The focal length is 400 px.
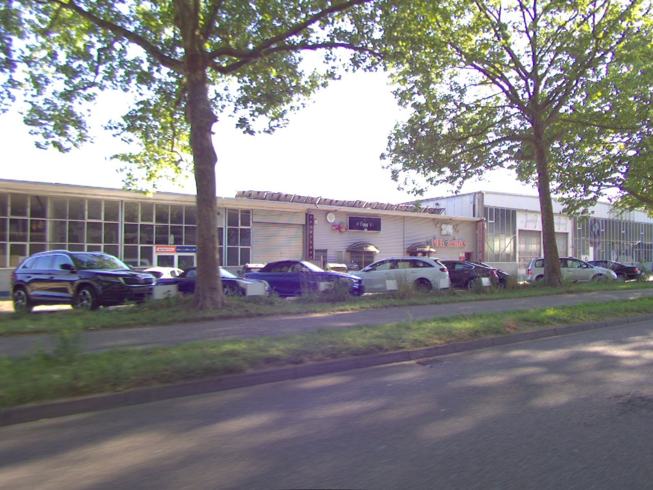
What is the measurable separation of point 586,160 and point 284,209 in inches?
790

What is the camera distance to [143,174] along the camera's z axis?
1529cm

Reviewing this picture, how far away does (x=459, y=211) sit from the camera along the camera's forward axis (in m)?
38.2

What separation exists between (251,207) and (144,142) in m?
12.4

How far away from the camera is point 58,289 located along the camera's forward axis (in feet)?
33.2

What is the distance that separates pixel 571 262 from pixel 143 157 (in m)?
21.7

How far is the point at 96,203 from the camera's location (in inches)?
959

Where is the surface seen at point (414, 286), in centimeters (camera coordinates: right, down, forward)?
(293, 134, 1345)

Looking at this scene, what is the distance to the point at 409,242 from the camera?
31.7 m

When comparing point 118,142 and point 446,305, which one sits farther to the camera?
point 118,142

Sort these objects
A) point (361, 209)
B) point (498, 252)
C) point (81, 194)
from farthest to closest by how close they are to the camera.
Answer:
point (498, 252), point (361, 209), point (81, 194)

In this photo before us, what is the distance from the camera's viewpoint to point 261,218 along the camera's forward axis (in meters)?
26.0

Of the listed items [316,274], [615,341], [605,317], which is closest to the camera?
[615,341]

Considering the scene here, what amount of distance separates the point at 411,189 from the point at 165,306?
11957 millimetres

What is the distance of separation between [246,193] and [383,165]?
9.90 m

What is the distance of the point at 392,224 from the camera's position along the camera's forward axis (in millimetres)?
31153

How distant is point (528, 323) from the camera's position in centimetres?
805

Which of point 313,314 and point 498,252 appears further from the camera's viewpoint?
point 498,252

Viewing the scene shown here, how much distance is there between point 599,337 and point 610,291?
866 cm

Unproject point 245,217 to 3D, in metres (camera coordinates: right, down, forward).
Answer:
(-5.17, -1.69, 25.68)

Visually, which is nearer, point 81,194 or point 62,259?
point 62,259

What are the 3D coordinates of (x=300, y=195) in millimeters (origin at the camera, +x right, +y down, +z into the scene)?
(-1789, -3298, 28213)

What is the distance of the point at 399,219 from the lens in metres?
31.6
